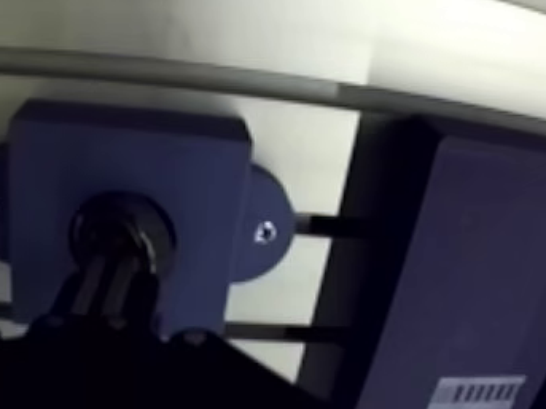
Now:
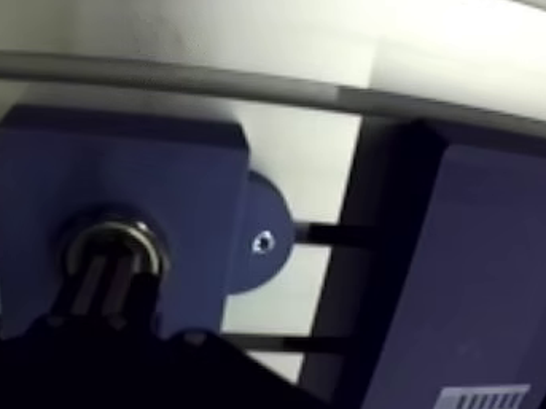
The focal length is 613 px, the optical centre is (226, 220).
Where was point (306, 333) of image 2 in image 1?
[307, 323]
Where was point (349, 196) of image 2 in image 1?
[348, 189]
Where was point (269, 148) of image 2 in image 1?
[271, 142]
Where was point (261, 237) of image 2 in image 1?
[264, 228]
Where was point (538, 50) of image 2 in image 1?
[530, 49]
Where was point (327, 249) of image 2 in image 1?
[326, 240]
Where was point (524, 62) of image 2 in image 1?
[516, 61]
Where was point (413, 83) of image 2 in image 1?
[408, 81]
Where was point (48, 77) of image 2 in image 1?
[60, 73]
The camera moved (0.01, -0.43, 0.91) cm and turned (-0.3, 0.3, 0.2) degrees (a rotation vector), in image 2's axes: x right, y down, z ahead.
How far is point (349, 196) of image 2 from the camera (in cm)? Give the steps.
Same point in image 1: (348, 189)
Lens distortion: small
Without the rotation = (348, 189) rotated by (0.3, -0.3, -0.2) degrees = (345, 185)
Disparity in y = 185 − 196 = -11 px
Pixels from centre = 185 − 220 = -35 px
Depth = (focal length × move down − pixels from centre × move ahead) / disparity = (613 × (-0.43) − (-35) × 0.91) / (-11) = (-263.59 − (-31.85)) / (-11) = -231.74 / (-11) = 21.1 cm
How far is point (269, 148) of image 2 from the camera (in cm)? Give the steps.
Same point in image 1: (271, 142)
Lens distortion: small
Without the rotation = (271, 142) rotated by (0.3, -0.3, -0.2) degrees = (268, 139)
Disparity in y = 139 − 148 = -9 px, too small to triangulate
Depth ≈ 20.1 cm
